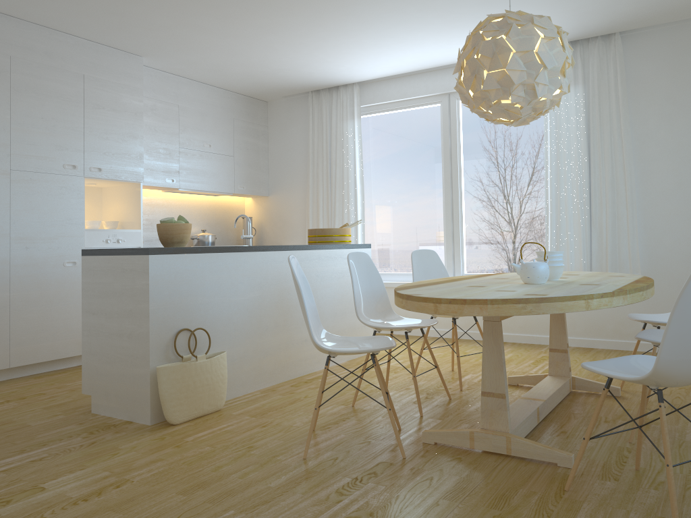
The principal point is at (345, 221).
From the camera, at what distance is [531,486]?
7.52ft

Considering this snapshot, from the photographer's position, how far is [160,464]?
2612 mm

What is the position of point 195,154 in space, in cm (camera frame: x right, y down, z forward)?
(-157, -70, 623)

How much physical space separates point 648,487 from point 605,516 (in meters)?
0.35

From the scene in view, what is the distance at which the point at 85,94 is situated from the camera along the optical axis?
4.95 meters

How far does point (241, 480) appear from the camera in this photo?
2411mm

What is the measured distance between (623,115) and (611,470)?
11.4 ft

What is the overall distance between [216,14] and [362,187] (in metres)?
2.58

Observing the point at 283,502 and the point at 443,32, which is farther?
the point at 443,32

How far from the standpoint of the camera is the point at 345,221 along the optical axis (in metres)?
6.50

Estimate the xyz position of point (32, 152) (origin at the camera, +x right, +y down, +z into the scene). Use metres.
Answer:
(-2.39, -0.53, 4.55)

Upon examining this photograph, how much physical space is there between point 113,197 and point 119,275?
249 centimetres

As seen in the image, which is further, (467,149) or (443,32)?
(467,149)

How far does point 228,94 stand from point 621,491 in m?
5.59

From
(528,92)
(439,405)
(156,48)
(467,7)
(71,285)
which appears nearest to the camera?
(528,92)

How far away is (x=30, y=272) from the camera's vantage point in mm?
4501

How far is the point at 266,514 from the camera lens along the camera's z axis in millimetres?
2101

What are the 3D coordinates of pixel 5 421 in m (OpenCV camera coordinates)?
(-1.89, 1.11, 3.33)

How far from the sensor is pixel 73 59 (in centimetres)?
487

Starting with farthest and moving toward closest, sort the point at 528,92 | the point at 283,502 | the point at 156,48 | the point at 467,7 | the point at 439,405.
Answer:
the point at 156,48
the point at 467,7
the point at 439,405
the point at 528,92
the point at 283,502

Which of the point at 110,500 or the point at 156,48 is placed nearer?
the point at 110,500

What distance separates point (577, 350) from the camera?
16.8ft

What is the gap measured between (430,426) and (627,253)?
9.38ft
